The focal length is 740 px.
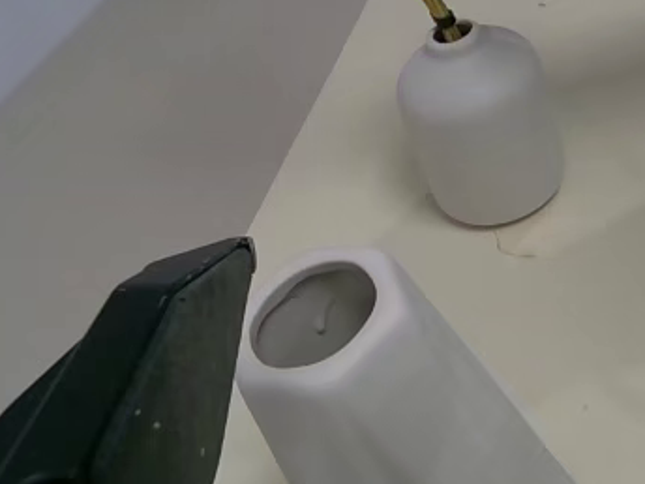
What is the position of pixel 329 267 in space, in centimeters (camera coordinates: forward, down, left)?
(17.1, 0.6, -0.2)

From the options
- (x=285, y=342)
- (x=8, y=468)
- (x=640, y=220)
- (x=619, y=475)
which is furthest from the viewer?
(x=640, y=220)

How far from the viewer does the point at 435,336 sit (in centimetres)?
16.0

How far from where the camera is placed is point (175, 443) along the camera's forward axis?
0.08m

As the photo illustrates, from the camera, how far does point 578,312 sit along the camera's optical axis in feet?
1.00

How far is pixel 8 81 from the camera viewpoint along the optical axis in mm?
797

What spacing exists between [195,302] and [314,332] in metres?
0.09

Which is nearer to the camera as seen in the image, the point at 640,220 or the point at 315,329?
the point at 315,329

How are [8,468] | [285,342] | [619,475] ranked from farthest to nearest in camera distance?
[619,475] → [285,342] → [8,468]

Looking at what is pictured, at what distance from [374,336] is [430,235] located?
0.23 m

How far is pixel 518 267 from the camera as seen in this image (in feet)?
1.11

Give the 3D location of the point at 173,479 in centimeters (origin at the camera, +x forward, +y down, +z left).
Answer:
(7.7, 2.4, 1.5)

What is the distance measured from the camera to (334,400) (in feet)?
0.48

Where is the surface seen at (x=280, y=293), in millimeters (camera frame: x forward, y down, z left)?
(172, 12, 9)

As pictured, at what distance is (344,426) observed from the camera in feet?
0.50

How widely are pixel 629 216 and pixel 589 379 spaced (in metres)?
0.09

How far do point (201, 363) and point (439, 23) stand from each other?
26.4cm

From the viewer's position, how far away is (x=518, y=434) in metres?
0.19

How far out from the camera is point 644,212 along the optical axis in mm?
328

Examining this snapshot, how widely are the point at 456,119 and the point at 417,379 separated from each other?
0.611ft

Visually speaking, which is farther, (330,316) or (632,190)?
(632,190)

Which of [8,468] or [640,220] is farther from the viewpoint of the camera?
[640,220]

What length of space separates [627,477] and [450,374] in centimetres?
12.5
